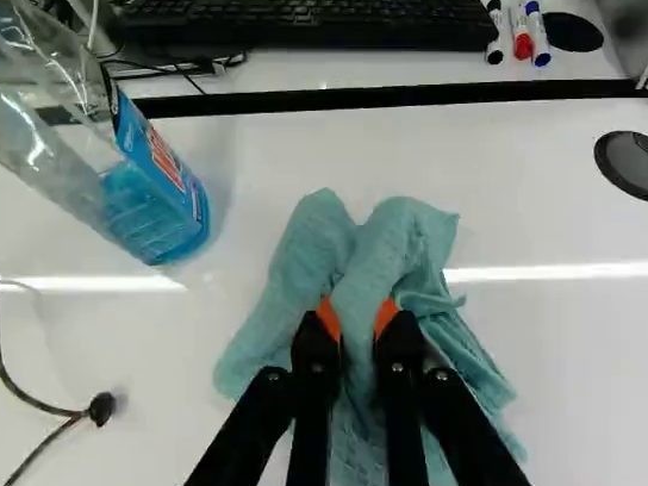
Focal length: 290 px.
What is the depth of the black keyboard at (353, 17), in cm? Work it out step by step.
Real span ≈ 41.8 cm
Opposite edges: (122, 15), (491, 19)
Span in pixels = √((491 − 122)² + (19 − 15)²) = 369 px
Depth = focal length × real span / span in pixels = 290 × 41.8 / 369 = 32.9 cm
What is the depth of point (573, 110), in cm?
30.2
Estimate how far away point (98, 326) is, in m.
0.206
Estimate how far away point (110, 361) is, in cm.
19.6
